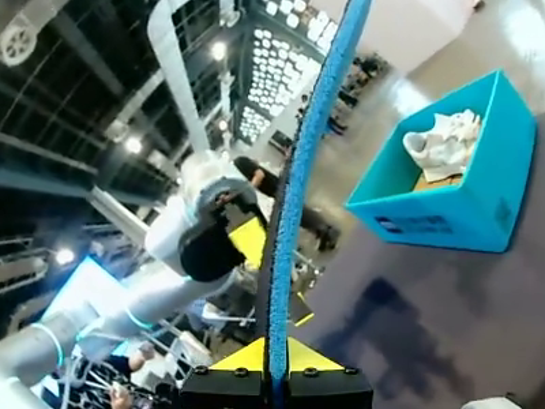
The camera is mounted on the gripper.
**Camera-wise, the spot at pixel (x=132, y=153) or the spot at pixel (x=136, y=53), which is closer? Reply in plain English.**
Weighing the spot at pixel (x=132, y=153) against the spot at pixel (x=136, y=53) for camera distance, the nearer is the spot at pixel (x=136, y=53).

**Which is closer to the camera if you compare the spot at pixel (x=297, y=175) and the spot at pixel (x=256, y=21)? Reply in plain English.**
For the spot at pixel (x=297, y=175) versus the spot at pixel (x=256, y=21), closer to the camera is the spot at pixel (x=297, y=175).

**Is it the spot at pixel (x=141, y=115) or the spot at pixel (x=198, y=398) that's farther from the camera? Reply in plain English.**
Between the spot at pixel (x=141, y=115) and the spot at pixel (x=198, y=398), the object deeper in the scene is the spot at pixel (x=141, y=115).

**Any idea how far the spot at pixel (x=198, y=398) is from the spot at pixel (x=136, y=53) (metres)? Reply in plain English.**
As the crow flies, the spot at pixel (x=198, y=398) to the spot at pixel (x=136, y=53) is 6.23 m.

